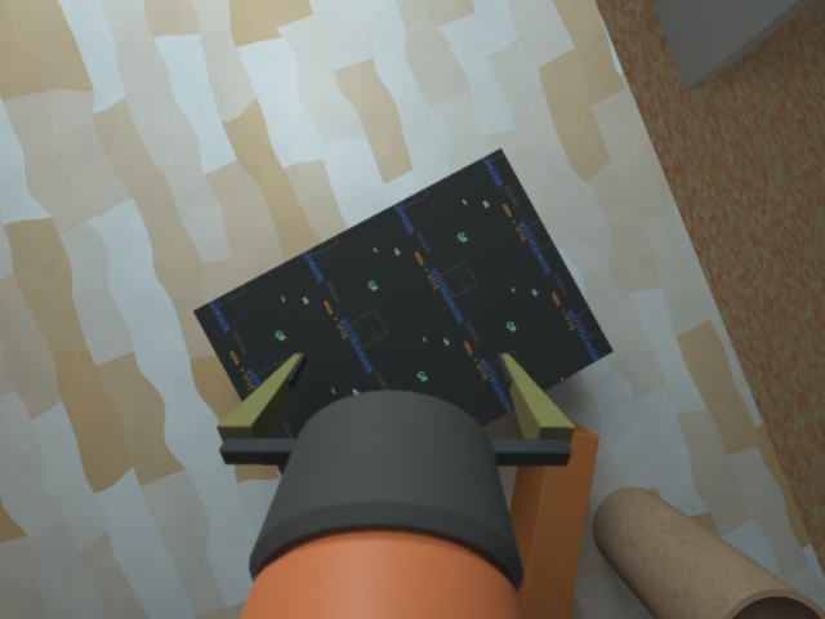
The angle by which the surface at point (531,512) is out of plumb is 1°.
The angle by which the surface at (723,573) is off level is 90°.
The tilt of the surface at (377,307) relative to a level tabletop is 0°.
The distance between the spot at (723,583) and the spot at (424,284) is 0.23 m.
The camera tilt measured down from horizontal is 87°.
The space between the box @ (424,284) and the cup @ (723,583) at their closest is 0.12 m.
